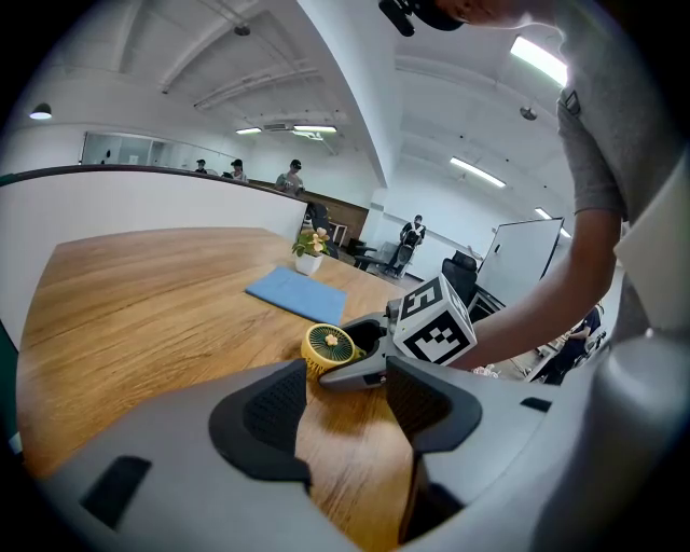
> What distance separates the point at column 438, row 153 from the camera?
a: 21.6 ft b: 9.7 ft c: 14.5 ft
b
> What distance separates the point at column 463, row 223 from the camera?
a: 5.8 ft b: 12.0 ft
b
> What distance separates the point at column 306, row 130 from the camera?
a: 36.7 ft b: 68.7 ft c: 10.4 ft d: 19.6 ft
c
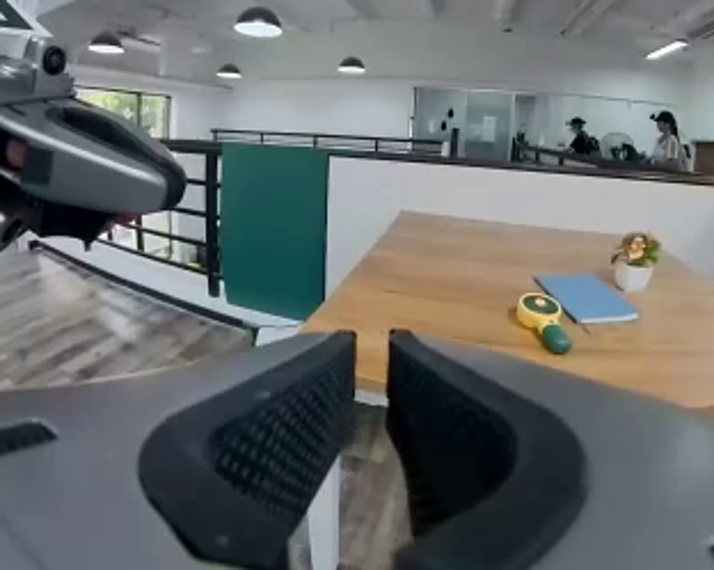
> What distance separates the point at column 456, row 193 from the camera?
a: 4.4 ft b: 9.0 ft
a
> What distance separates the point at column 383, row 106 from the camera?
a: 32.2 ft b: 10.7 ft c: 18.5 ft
c
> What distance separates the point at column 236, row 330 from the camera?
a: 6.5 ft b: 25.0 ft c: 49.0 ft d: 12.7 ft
a
